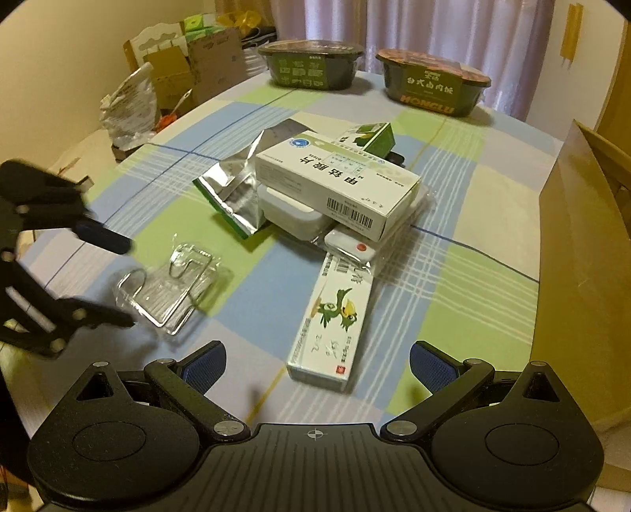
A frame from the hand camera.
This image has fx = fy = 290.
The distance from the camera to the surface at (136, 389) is seven centimetres.
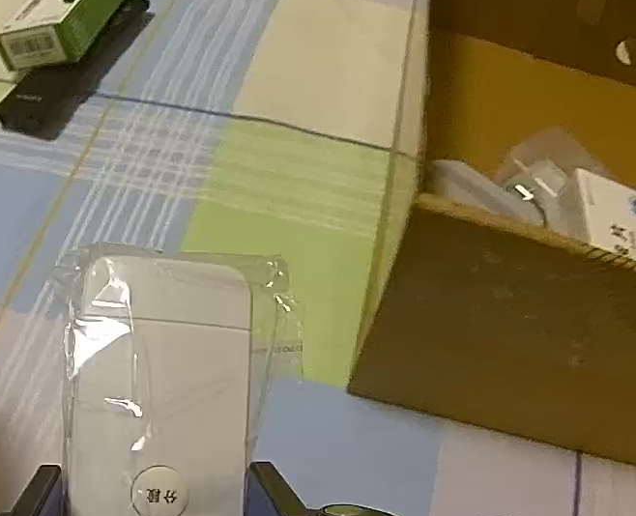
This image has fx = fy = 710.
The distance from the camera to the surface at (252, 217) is thirty-nine centimetres.
